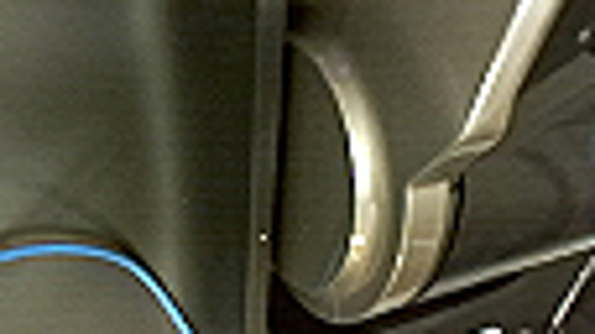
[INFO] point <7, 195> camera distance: 0.17m
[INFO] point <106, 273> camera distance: 0.19m
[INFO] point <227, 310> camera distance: 0.21m
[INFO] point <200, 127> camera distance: 0.19m
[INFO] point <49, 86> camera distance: 0.17m
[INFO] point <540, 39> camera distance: 0.12m
